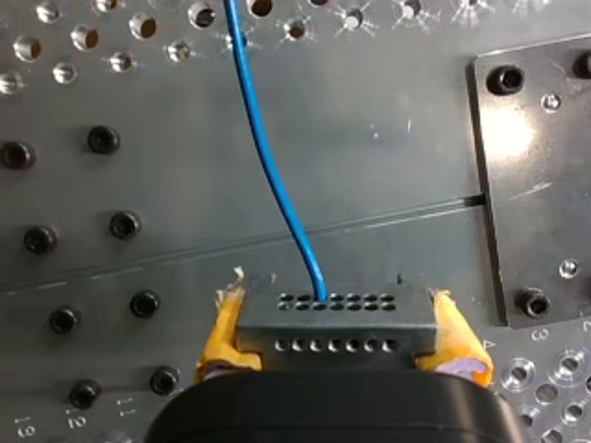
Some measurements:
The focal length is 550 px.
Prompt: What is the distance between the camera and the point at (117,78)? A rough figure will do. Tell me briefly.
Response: The point at (117,78) sits 8 inches from the camera.

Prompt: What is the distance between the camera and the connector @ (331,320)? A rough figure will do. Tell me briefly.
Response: The connector @ (331,320) sits 4 inches from the camera.

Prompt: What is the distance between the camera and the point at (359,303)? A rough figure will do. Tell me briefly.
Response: The point at (359,303) sits 5 inches from the camera.

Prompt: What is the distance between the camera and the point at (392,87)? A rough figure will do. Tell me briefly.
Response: The point at (392,87) sits 8 inches from the camera.

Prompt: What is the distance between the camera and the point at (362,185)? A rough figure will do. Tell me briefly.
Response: The point at (362,185) sits 8 inches from the camera.

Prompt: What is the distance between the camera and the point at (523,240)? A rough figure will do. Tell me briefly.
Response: The point at (523,240) sits 8 inches from the camera.

